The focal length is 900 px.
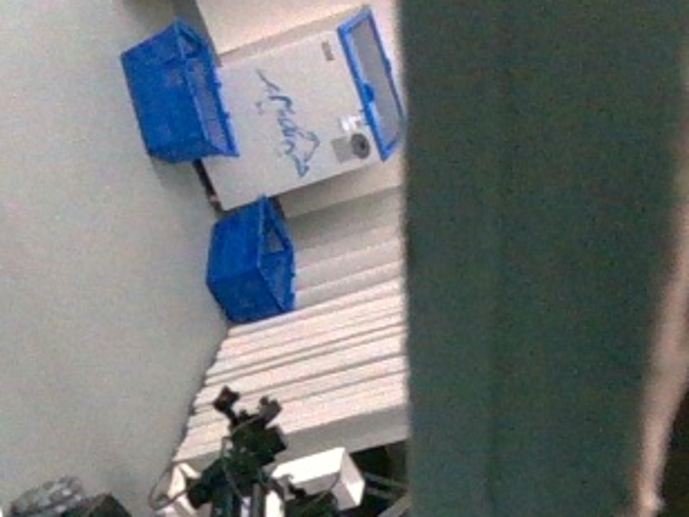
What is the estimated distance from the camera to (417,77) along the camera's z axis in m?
0.056

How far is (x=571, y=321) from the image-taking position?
5.5 centimetres

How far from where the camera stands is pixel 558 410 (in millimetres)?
57

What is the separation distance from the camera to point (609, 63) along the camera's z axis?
4.9cm

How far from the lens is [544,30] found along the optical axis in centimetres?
5.0
